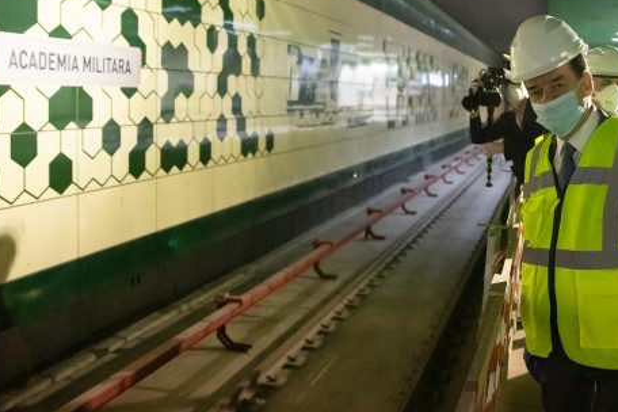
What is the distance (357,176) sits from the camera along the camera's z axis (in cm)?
1422

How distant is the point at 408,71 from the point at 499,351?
15.3 meters

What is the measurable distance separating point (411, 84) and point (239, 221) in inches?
415

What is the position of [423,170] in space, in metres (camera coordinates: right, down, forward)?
(2.71, -0.85, 21.19)

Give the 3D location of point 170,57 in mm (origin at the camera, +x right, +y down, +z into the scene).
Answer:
(-1113, -1189, 7199)

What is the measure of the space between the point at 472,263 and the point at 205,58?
4.11m

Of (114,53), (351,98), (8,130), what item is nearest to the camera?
(8,130)

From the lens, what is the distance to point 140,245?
7002 millimetres

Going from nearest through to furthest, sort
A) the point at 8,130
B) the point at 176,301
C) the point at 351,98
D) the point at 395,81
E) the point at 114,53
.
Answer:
the point at 8,130, the point at 114,53, the point at 176,301, the point at 351,98, the point at 395,81

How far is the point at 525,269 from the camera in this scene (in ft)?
9.53

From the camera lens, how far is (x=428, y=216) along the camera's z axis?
1372 centimetres

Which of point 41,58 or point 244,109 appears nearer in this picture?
point 41,58

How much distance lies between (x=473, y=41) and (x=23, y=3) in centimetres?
2844

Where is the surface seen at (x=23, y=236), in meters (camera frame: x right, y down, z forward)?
(-1.71, 0.18, 5.44)

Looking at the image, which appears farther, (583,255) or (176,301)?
(176,301)

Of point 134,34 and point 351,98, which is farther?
point 351,98

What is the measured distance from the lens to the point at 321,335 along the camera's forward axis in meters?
7.17

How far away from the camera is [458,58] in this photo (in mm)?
27653

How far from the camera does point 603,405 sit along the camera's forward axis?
273 cm

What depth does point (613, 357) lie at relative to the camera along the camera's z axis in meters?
2.62

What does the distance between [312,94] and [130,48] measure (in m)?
5.01

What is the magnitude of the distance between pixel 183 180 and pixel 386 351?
2274 mm

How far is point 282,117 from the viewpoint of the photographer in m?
10.2
